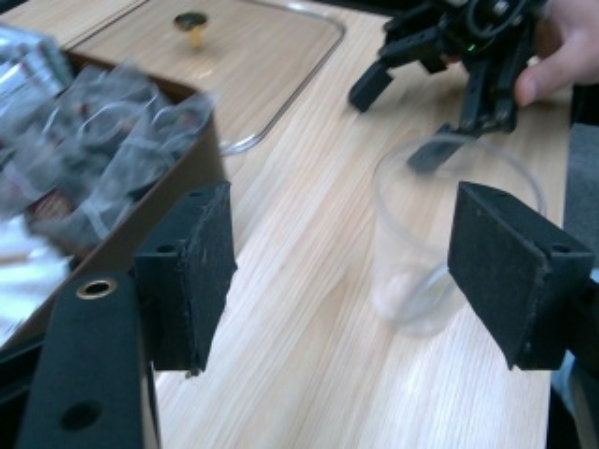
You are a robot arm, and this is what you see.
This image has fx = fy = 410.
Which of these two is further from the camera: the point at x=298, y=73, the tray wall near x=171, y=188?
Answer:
point at x=298, y=73
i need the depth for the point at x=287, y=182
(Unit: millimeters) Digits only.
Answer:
299
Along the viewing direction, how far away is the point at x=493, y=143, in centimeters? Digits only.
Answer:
32.2
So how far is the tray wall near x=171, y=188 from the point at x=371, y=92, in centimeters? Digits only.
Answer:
19.2
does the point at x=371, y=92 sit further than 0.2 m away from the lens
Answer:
yes
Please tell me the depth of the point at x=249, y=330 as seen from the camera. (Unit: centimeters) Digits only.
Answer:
23.0
